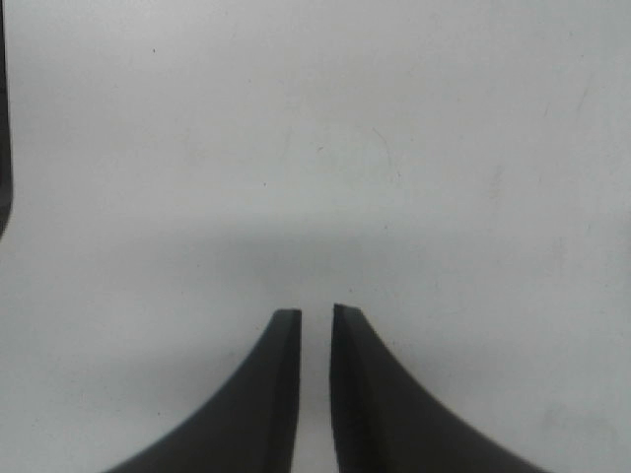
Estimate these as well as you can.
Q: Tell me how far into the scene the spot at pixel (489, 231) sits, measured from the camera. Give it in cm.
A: approximately 25.3 centimeters
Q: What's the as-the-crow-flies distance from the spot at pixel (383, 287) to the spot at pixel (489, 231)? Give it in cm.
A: approximately 6.3 centimeters
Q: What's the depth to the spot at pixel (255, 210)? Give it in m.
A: approximately 0.226 meters
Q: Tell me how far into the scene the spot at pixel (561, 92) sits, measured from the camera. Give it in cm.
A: approximately 24.8 centimeters
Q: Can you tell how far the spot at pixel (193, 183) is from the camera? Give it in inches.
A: approximately 8.6 inches
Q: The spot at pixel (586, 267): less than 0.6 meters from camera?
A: yes
